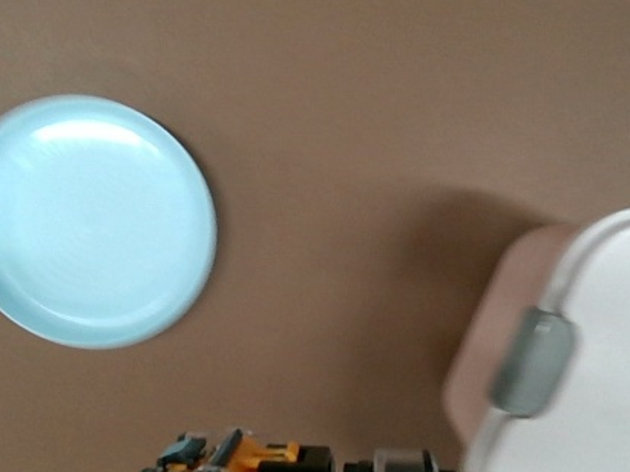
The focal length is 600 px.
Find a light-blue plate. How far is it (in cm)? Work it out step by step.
Location: (86, 221)
Opposite edges: (84, 97), (84, 347)
Apparent size = 347 - 97 = 250 px
Real size: about 18.8 cm
Depth = focal length * real size / apparent size = 600 * 18.8 / 250 = 45.1 cm
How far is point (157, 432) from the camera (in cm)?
50.0
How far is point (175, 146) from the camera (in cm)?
44.0
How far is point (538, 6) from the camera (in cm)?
46.6
